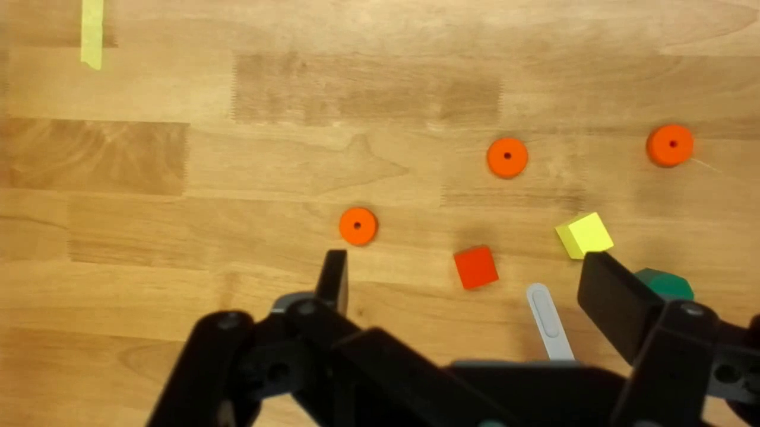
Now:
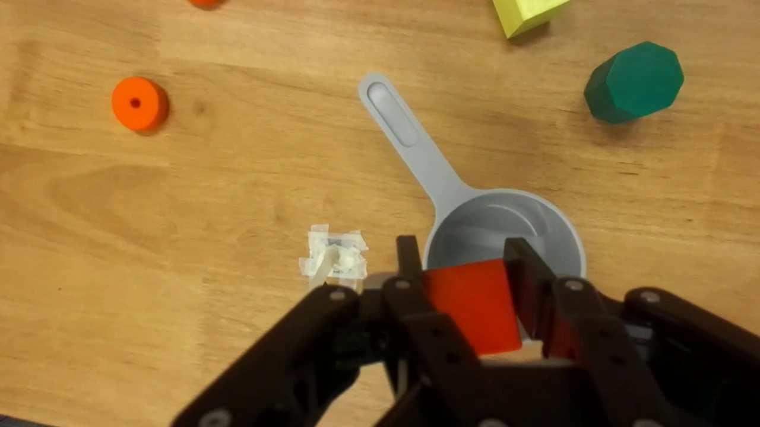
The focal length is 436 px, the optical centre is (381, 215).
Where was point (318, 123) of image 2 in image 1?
[445, 319]
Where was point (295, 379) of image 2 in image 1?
on the gripper
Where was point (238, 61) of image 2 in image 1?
[385, 280]
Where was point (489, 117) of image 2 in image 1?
[564, 309]
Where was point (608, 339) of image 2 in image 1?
on the gripper
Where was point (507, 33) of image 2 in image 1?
[571, 255]
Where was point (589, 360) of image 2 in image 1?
on the gripper
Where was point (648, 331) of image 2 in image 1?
on the gripper
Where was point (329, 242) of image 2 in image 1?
hidden
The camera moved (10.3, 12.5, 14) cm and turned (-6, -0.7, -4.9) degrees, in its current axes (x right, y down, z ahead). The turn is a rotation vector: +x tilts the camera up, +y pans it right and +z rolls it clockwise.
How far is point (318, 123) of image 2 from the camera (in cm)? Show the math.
Match in image 1: (445, 319)
Lens distortion: small
Corrected for the turn = (445, 319) rotated by (6, 0.7, 4.9) degrees = (442, 277)
Shift in y = 277 - 123 = 154 px
Pixels from centre = 277 - 215 = 62 px
Depth = (focal length × move down - pixels from centre × move ahead) / shift = (436 × 12.5 - 62 × 14) / 154 = (5450 - 868) / 154 = 4582 / 154 = 29.8 cm
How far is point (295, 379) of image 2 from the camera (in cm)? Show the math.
Match in image 1: it moves with the camera, so can't triangulate
Depth by eye ≈ 9.1 cm
